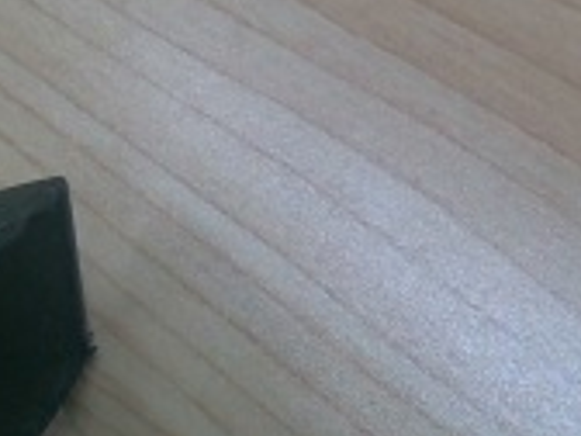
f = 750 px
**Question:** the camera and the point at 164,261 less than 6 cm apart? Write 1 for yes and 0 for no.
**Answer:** 0

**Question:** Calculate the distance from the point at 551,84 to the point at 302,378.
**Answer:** 5.7 cm

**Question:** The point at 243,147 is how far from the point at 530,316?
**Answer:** 4.7 cm

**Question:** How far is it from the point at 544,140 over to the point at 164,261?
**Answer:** 5.7 cm

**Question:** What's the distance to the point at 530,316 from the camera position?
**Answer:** 9.8 cm

